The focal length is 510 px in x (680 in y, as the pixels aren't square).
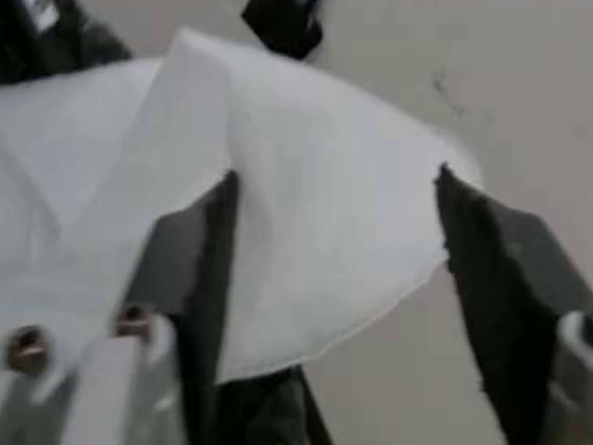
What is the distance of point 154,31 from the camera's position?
3.190 feet

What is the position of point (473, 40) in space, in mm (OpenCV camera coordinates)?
(433, -335, 1230)

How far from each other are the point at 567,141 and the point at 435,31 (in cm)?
41.8

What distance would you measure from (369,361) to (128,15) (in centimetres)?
73.2

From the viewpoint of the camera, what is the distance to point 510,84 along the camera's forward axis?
114.0 centimetres

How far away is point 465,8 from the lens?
1264mm

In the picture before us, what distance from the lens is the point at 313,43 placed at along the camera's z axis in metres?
1.518

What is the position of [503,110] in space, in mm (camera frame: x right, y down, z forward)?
(467, -189, 1135)

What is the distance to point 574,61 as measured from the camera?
1.063m

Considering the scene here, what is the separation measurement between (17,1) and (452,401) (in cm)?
96.2

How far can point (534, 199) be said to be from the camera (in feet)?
3.390

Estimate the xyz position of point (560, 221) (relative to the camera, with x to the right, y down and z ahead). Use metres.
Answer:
(0.522, -0.001, 0.992)

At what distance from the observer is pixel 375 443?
107.8 cm

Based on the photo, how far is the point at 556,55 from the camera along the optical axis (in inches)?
42.94

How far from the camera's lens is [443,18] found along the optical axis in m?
1.297

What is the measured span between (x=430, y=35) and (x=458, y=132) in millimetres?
243
